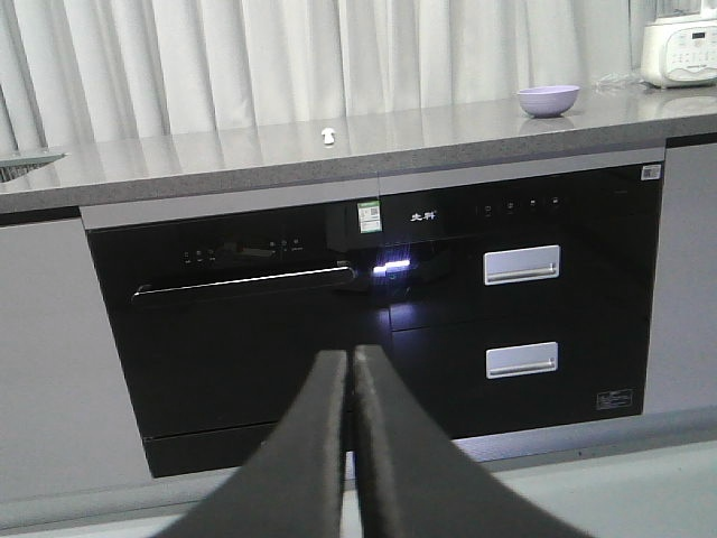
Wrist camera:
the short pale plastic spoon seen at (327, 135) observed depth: 51.0 inches
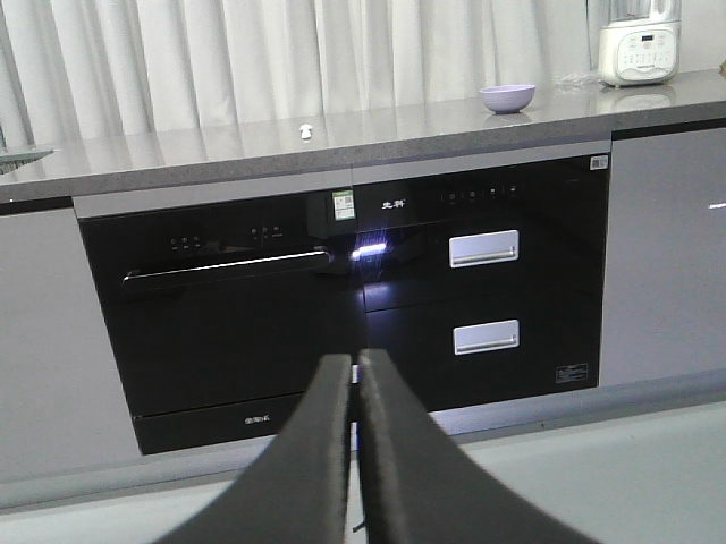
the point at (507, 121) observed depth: 50.2 inches
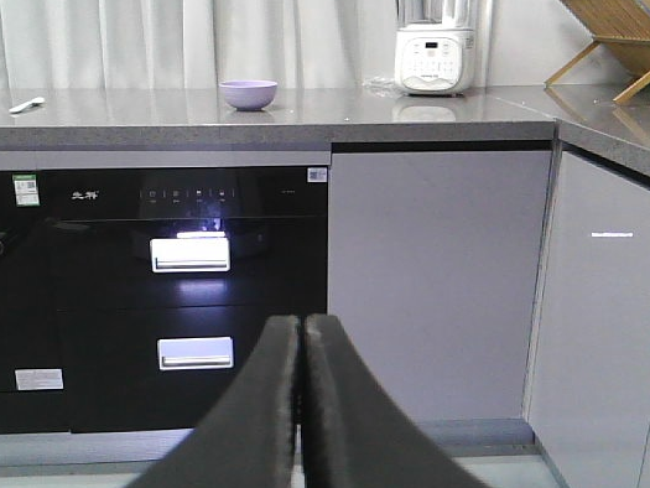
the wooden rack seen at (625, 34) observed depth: 61.8 inches
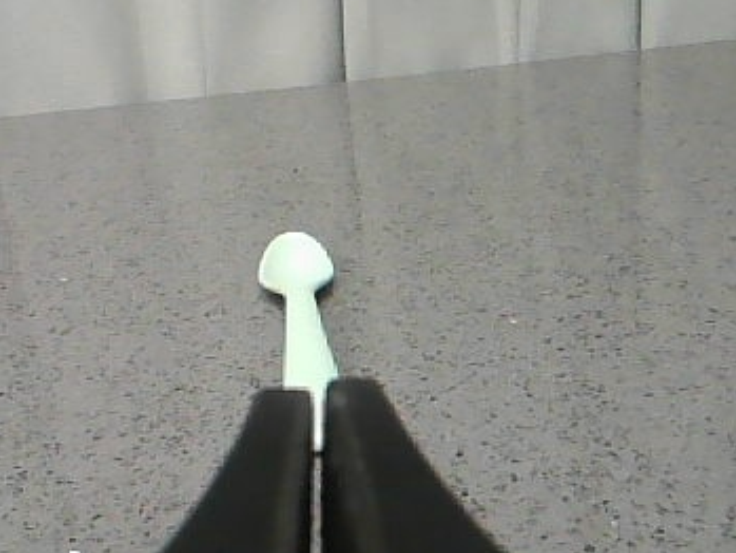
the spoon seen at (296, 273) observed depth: 17.7 inches
